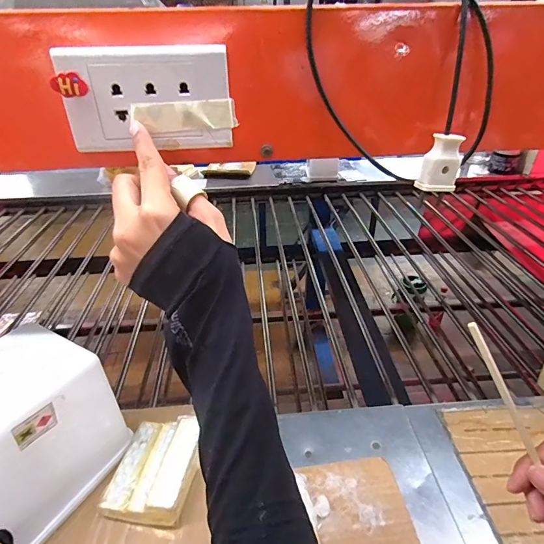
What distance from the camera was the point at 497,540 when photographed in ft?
1.28

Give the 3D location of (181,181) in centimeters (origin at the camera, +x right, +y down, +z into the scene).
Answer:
(-6.7, -6.6, 27.2)

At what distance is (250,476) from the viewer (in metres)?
0.23

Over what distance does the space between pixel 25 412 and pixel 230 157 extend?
0.30 m

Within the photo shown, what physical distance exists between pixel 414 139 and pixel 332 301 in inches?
26.36

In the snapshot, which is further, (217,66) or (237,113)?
(237,113)

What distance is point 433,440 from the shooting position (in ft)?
1.60

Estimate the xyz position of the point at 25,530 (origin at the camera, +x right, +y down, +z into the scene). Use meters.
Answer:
(-0.243, 0.254, 0.363)

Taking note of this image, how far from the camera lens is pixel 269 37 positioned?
267mm

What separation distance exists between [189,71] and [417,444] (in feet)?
1.64

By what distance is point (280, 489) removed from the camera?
0.788 ft

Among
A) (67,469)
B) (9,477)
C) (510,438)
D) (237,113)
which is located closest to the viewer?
(237,113)

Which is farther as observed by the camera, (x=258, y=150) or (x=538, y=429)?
(x=538, y=429)

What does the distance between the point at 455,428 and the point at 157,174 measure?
1.623 ft

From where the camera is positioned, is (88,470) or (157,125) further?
(88,470)

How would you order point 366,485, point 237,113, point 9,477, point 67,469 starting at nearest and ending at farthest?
point 237,113 → point 9,477 → point 67,469 → point 366,485

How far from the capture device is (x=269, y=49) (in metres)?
0.27

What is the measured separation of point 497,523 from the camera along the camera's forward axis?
40.3 cm

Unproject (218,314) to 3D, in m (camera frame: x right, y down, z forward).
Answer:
(-0.035, 0.028, 0.243)

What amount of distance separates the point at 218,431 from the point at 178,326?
0.234 ft

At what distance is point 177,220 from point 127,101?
0.11 metres

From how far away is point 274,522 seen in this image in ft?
0.74

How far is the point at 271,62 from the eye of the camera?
10.84 inches
